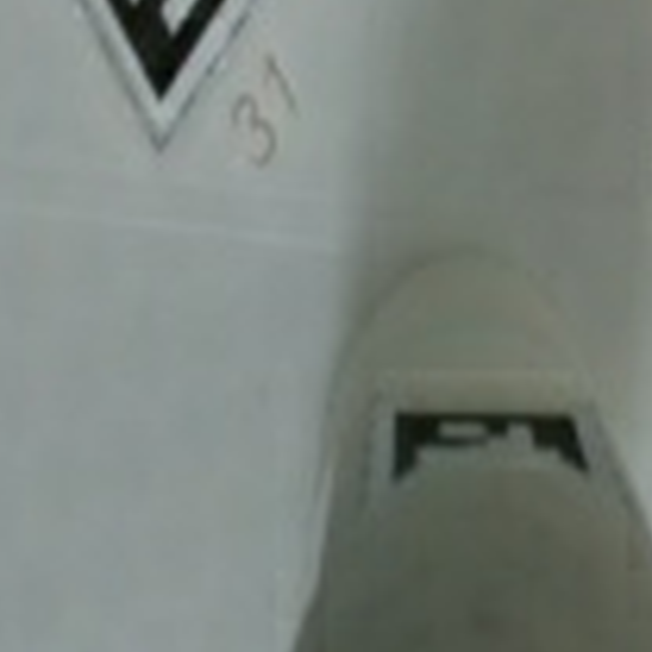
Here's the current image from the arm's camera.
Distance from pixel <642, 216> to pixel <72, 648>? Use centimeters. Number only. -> 9.0
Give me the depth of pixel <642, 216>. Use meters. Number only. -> 0.136
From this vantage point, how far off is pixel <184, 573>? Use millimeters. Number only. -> 148
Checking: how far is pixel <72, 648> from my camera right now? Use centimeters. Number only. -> 15.1
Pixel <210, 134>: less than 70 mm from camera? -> No
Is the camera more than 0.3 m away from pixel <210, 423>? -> No
